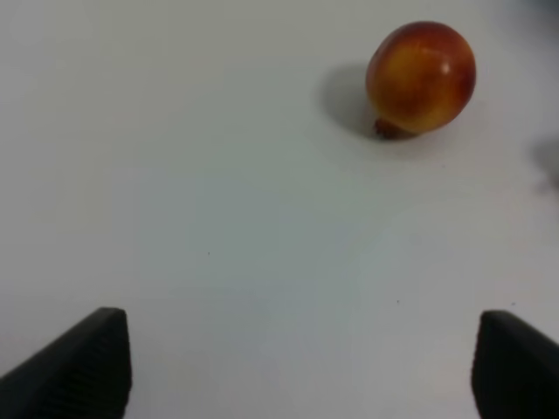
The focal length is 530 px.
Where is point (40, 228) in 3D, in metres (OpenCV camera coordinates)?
(-0.169, 0.011, 0.370)

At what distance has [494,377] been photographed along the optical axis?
11.7cm

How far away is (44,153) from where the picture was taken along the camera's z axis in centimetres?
40.1

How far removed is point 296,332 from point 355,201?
10.8 cm

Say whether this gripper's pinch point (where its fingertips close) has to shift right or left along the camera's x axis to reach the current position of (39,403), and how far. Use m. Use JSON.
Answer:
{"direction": "left", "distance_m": 0.043}

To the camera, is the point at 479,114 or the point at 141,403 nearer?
the point at 141,403

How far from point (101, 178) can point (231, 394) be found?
0.184 meters

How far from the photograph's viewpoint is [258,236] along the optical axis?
1.222 feet

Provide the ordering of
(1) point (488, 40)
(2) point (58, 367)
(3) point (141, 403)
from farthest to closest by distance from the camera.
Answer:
1. (1) point (488, 40)
2. (3) point (141, 403)
3. (2) point (58, 367)

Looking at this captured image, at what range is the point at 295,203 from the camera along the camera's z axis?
1.267ft

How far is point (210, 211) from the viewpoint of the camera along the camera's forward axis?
1.249 feet

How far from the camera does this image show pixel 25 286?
34.9 centimetres

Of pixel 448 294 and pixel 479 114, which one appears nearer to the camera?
pixel 448 294

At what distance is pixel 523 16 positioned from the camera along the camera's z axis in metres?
0.491

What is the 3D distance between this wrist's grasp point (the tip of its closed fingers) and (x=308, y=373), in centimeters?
21.5

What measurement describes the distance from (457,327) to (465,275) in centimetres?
3.8

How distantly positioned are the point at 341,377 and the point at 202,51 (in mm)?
293

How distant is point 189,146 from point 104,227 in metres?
0.089

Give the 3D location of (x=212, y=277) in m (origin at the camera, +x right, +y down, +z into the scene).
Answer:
(-0.048, 0.043, 0.356)

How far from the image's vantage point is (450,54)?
0.355m

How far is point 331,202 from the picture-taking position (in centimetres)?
38.8

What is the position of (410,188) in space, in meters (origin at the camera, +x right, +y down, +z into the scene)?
(0.094, -0.018, 0.396)

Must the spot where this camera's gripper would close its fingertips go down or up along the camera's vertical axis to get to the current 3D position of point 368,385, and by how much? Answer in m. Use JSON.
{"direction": "down", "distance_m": 0.075}

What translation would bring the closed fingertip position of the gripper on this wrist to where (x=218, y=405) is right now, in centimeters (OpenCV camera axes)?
(-4.2, 8.4, 19.2)

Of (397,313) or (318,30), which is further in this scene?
(318,30)

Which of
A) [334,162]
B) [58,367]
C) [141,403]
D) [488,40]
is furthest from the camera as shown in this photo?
[488,40]

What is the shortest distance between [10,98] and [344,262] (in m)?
0.295
